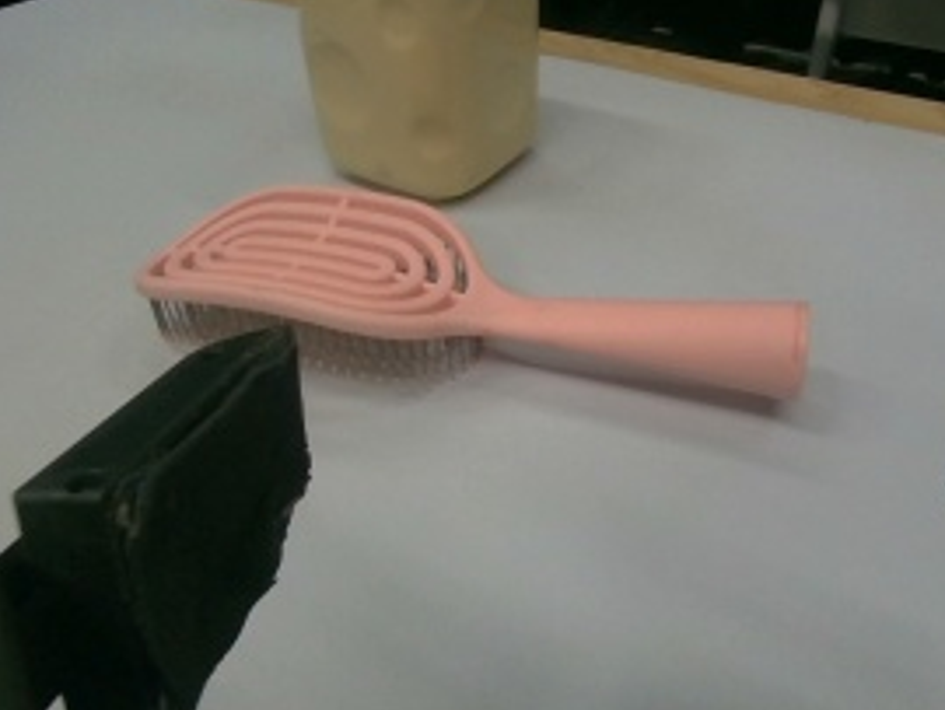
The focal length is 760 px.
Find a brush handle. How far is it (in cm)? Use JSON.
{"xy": [719, 344], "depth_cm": 22.6}
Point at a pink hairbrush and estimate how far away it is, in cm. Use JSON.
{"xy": [348, 264], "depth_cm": 25.3}
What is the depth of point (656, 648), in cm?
18.3
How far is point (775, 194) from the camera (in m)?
0.349
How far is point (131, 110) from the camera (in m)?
0.419
